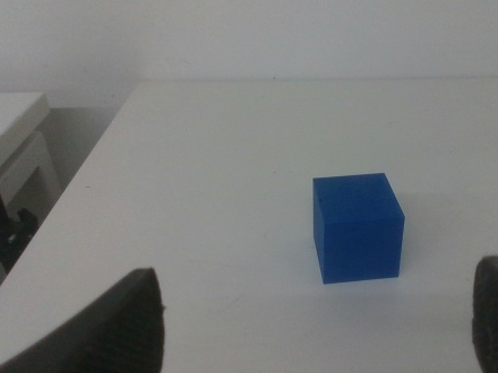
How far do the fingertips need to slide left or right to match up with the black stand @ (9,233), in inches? Estimate: 10.7 in left.
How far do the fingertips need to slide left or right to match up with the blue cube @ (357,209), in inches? Estimate: 1.1 in right.
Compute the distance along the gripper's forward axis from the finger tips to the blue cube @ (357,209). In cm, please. Around 18.5 cm forward.
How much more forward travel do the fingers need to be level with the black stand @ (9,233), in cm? 31.5 cm or so.
